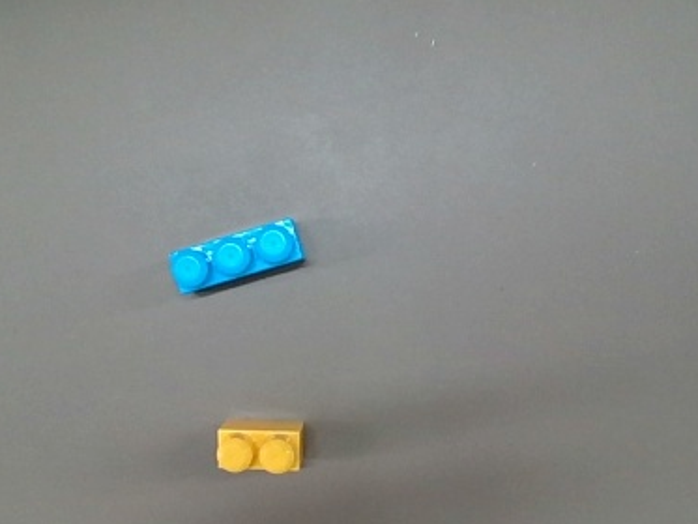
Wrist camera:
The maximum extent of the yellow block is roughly 6.3cm.
